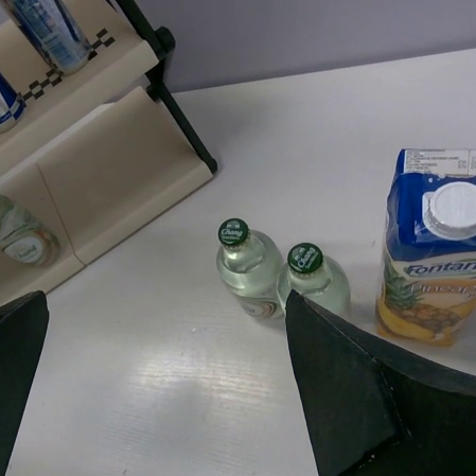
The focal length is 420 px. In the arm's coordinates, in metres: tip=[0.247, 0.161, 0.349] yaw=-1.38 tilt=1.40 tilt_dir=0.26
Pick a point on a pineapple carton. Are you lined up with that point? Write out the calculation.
Pineapple carton: pixel (441, 249)
Going straight down, the gripper lands at: (302, 420)
Offset right in the image: about 0.120 m
Offset up in the image: about 0.066 m
Image right, in the arm's axes = (cos(yaw), sin(yaw)) = (cos(-1.38), sin(-1.38)) = (0.190, -0.982)
Image up, in the arm's axes = (-sin(yaw), cos(yaw)) = (0.982, 0.190)
Move = offset right * image right + offset up * image up = 0.120 * (0.190, -0.982) + 0.066 * (0.982, 0.190) = (0.088, -0.105) m
New position = tip + move = (0.247, 0.161) + (0.088, -0.105) = (0.335, 0.056) m
Distance to move = sqrt(0.088^2 + (-0.105)^2) = 0.137 m
Lined up (within 0.02 m)? 0.137 >= 0.02, so no
